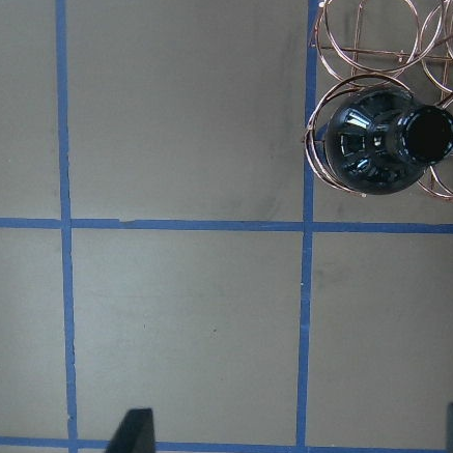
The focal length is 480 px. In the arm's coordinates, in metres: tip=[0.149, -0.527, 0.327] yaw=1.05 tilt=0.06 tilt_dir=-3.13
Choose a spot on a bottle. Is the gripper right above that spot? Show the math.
Bottle: at (385, 136)
Spot straight below the gripper: (283, 275)
Offset right in the picture ≈ 0.054 m
Offset up in the picture ≈ 0.107 m
Picture right, in the arm's axes = (cos(yaw), sin(yaw)) = (cos(1.05), sin(1.05)) = (0.498, 0.867)
Picture up, in the arm's axes = (-sin(yaw), cos(yaw)) = (-0.867, 0.498)
Move = offset right × picture right + offset up × picture up = 0.054 × (0.498, 0.867) + 0.107 × (-0.867, 0.498) = (-0.066, 0.100) m
Target = tip + move = (0.149, -0.527) + (-0.066, 0.100) = (0.083, -0.427) m
Length of the move = √((-0.066)² + 0.100²) = 0.120 m
Lined up (within 0.02 m)? 0.120 ≥ 0.02, so no
